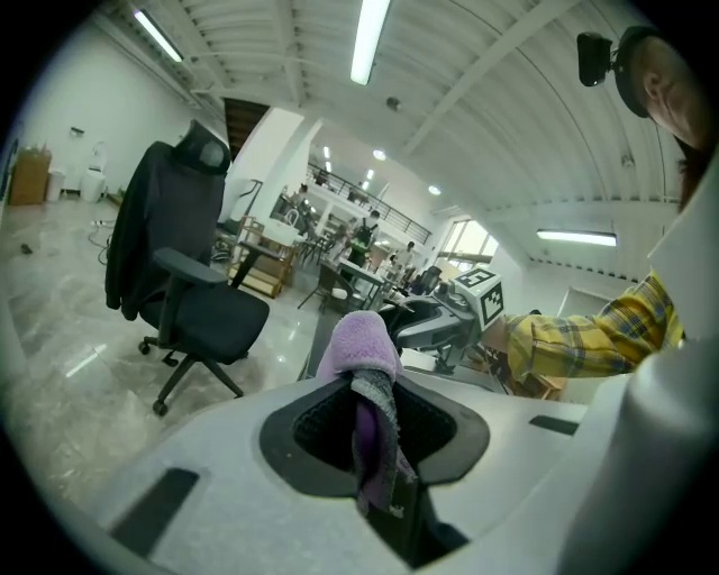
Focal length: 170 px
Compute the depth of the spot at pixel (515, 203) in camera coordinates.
Depth: 2.07 metres.

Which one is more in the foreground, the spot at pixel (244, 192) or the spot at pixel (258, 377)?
The spot at pixel (258, 377), I think.

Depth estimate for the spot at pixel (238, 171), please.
Roughly 2.12 metres.

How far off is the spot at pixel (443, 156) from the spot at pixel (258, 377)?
About 3.41 metres apart.

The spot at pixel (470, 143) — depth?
Approximately 1.57 metres.

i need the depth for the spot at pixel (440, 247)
Estimated at 5.80 metres.

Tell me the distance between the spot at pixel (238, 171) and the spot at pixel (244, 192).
Looks like 0.40 metres.

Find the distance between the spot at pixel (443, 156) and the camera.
About 2.09 metres from the camera.

